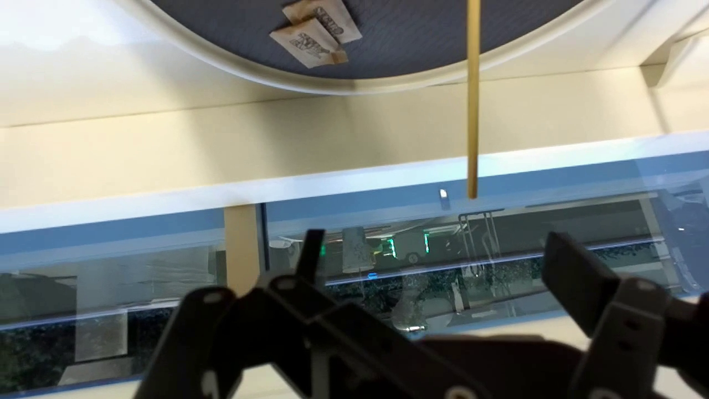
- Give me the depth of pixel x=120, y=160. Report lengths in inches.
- Roughly 18.8in from the viewpoint.
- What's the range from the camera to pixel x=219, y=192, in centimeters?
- Around 50.8cm.
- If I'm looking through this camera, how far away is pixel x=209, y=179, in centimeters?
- Estimated at 48.3cm.
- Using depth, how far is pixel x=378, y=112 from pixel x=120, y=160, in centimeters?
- approx 31.1cm
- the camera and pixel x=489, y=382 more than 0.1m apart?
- No.
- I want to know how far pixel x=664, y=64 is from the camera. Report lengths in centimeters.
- It's 53.0cm away.
